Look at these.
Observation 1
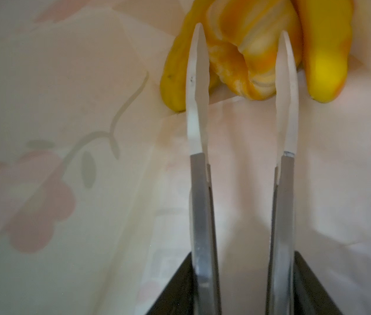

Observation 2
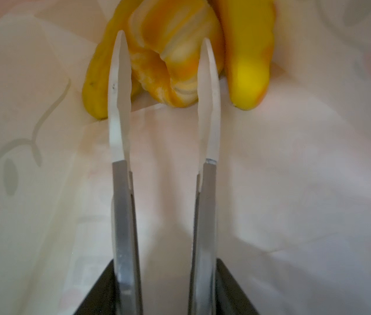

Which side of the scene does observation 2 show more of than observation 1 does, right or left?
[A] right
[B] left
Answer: A
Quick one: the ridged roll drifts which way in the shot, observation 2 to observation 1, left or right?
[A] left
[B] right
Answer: B
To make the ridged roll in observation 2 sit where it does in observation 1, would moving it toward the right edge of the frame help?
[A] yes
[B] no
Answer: A
